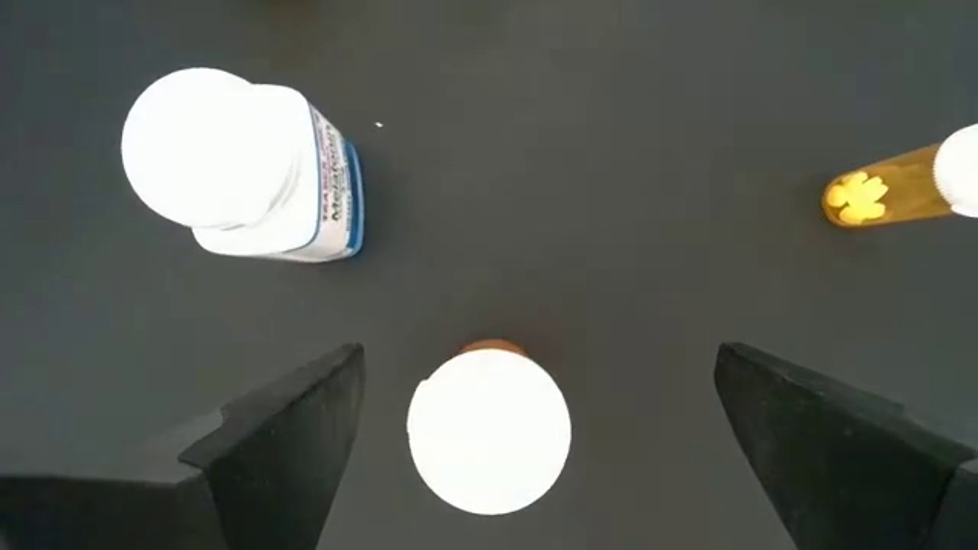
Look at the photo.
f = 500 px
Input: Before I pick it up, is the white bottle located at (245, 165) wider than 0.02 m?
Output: yes
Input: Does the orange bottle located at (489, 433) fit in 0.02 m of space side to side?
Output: no
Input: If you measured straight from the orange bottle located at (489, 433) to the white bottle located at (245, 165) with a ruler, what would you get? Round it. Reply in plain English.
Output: Somewhere around 0.09 m.
